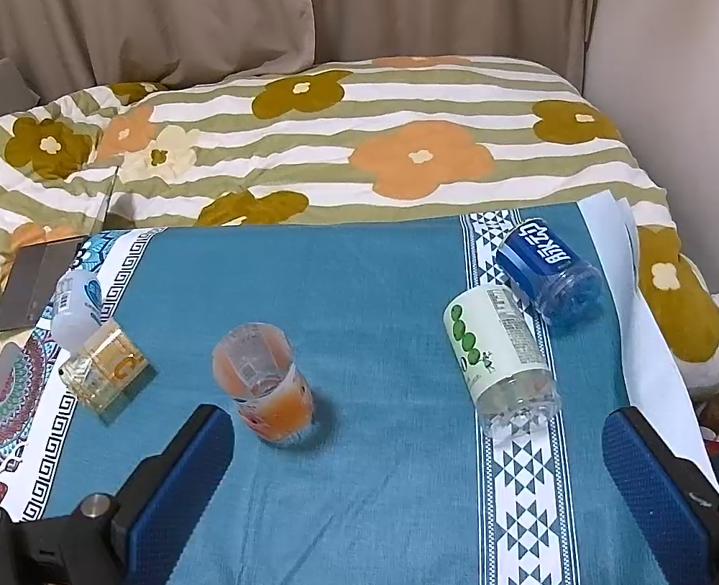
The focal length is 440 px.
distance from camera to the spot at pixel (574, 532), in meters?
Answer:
0.258 m.
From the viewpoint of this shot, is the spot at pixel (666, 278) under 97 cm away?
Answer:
Yes.
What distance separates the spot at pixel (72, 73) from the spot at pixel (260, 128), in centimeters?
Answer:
98.7 cm.
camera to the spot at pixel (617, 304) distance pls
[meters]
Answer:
0.364 m.
